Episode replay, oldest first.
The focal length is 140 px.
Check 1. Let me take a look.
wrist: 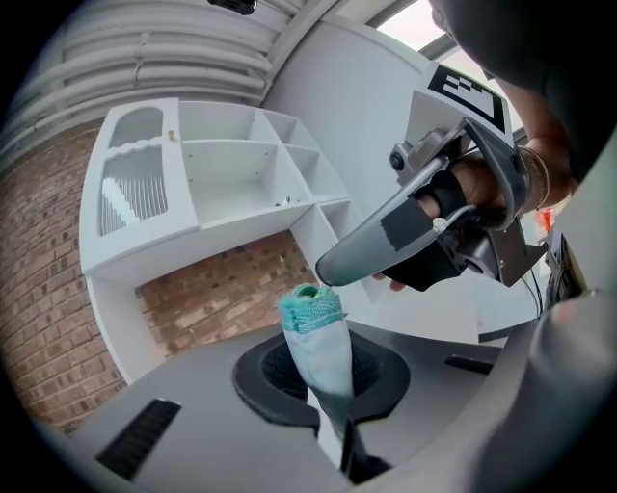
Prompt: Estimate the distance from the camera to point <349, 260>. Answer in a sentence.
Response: It's 8.3 cm away.

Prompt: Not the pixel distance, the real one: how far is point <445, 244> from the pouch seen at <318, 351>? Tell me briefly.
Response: 12.3 cm

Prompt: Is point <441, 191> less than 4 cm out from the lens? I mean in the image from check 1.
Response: No.

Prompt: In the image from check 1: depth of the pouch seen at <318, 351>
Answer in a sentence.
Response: I'd say 6.7 cm.

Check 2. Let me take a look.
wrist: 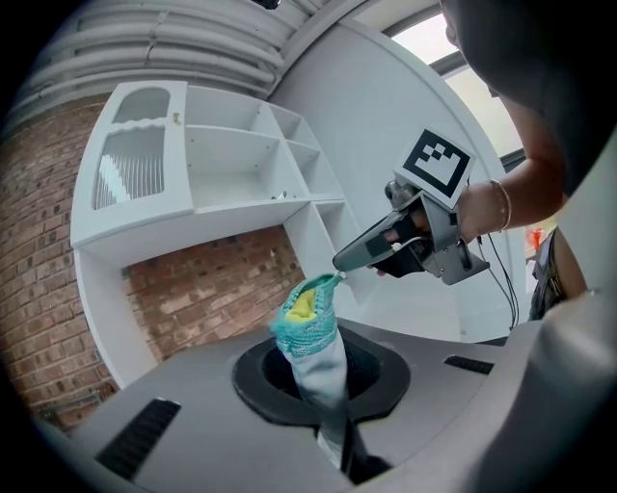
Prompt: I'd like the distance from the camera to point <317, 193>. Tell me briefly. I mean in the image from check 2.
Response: 84.6 cm from the camera.

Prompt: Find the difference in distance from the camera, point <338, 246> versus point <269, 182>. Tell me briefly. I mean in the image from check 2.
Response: 17.5 cm farther.

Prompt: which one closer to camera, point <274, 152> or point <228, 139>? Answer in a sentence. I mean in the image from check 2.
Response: Point <228, 139> is closer.

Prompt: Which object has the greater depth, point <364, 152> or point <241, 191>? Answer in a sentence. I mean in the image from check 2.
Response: Point <364, 152> lies farther out.

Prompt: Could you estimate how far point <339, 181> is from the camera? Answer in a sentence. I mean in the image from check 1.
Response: That's 75.8 cm.

